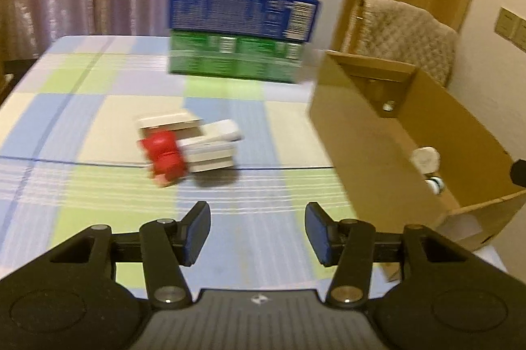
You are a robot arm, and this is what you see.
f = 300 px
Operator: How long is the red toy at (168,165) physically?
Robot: About 6.8 centimeters.
